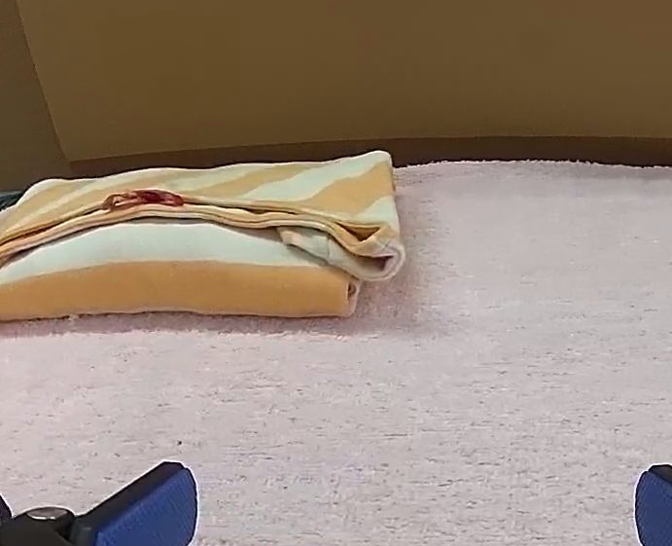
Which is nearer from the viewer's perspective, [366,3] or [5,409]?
[5,409]

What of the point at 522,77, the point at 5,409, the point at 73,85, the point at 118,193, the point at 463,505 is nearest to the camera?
the point at 463,505

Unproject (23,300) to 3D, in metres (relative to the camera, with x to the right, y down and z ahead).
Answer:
(-0.171, 0.014, 0.373)

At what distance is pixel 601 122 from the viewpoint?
428mm

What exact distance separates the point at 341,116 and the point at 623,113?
180mm

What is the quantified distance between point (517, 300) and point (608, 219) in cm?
8.8

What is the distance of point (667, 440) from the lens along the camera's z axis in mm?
223

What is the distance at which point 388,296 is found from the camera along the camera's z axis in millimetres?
341

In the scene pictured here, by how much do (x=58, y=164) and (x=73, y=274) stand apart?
0.223 m

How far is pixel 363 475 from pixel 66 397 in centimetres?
14.7

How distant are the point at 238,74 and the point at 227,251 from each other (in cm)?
17.1

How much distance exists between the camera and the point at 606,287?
1.037ft

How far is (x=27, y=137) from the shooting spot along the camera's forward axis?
1.776 feet

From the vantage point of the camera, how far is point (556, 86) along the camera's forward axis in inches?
16.63

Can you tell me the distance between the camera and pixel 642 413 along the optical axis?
0.782 feet

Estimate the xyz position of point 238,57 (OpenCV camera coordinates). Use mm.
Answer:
(-65, -139, 458)

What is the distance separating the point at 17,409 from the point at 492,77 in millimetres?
325

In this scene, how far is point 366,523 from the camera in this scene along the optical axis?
0.717 feet

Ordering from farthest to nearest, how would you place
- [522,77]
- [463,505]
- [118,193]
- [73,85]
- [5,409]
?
[73,85] > [522,77] > [118,193] > [5,409] > [463,505]

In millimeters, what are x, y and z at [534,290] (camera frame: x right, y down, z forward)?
(90, 8, 324)

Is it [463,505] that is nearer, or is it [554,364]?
[463,505]

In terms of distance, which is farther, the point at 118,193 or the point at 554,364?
the point at 118,193

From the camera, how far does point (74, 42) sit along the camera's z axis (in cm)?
47.8
